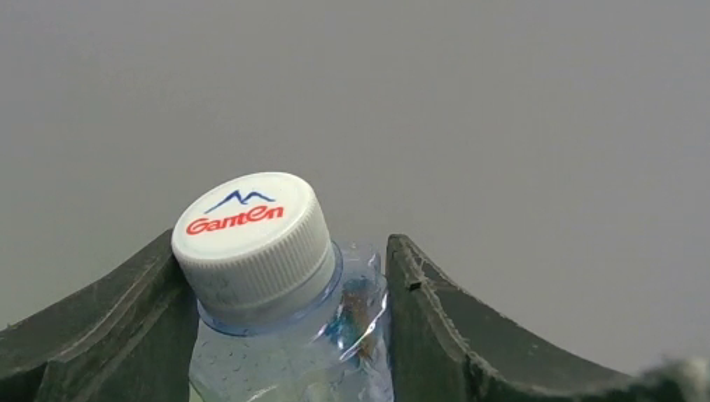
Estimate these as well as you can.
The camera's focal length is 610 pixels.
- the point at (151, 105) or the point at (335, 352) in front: the point at (335, 352)
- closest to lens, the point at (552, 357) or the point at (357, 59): the point at (552, 357)
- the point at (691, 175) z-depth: 0.541 metres
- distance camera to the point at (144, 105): 0.464 metres
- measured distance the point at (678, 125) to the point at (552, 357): 0.516 metres
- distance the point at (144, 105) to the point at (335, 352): 0.378 metres
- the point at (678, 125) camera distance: 0.525 metres
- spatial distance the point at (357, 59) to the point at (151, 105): 0.167 metres
